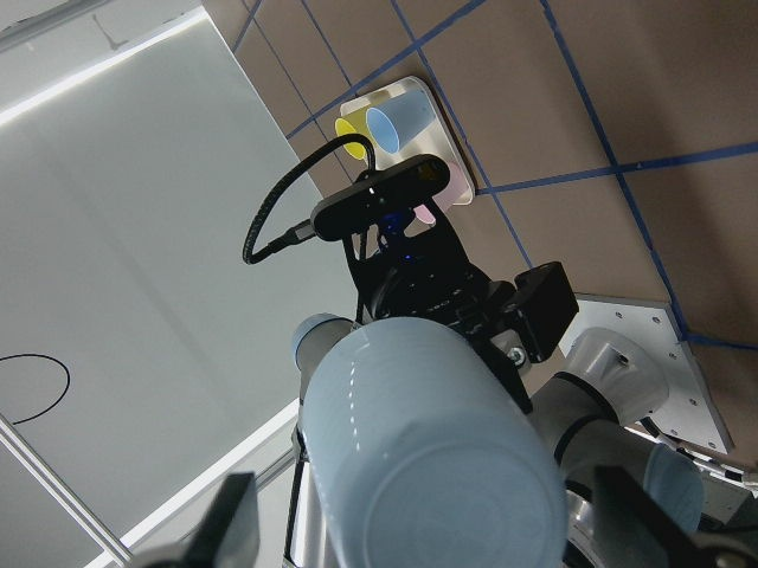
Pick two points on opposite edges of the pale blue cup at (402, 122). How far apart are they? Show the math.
Physical span ≈ 6.5 cm
Endpoints: (391, 99), (411, 139)
Span in the image = sqrt((411 - 391)^2 + (139 - 99)^2) = 45 px
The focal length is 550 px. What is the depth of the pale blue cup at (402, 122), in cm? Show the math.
Distance from the camera = focal length * physical span / span in the image = 550 * 6.5 / 45 = 79.4 cm
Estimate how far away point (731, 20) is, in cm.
44.4
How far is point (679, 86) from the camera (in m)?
0.513
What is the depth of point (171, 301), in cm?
198.3
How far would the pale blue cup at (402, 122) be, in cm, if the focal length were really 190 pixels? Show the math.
Distance from the camera = focal length * physical span / span in the image = 190 * 6.5 / 45 = 27.4 cm
